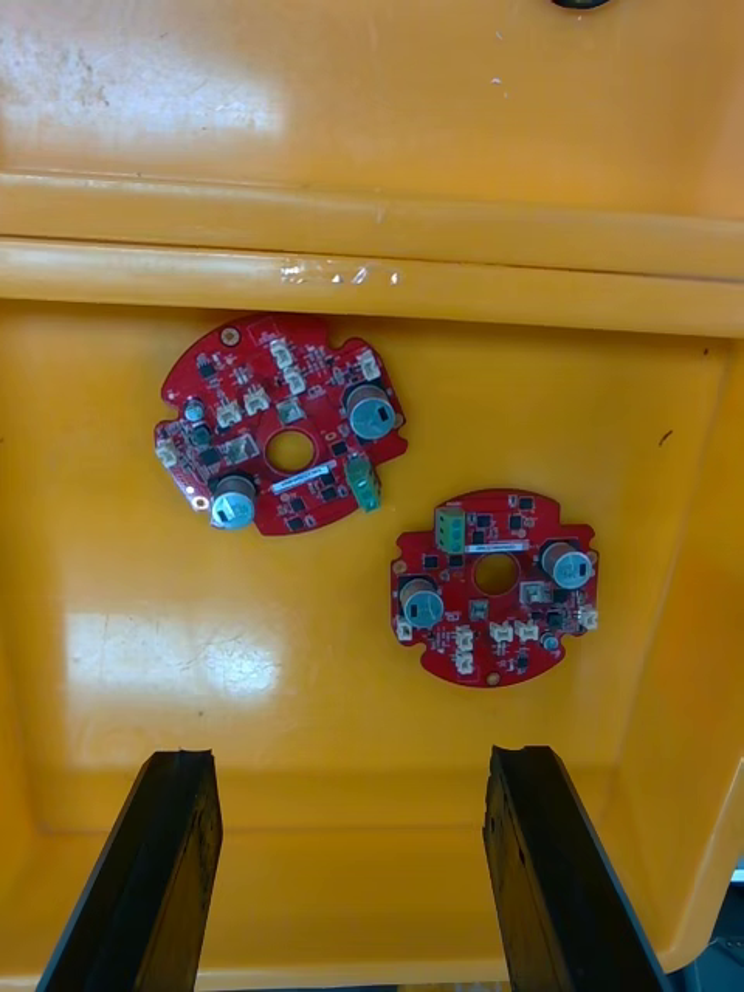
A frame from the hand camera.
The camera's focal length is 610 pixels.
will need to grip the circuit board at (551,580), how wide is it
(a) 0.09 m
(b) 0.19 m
a
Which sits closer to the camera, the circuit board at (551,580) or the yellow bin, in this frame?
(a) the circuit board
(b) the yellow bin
b
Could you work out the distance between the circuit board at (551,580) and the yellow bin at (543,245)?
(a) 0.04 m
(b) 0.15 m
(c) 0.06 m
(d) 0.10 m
b
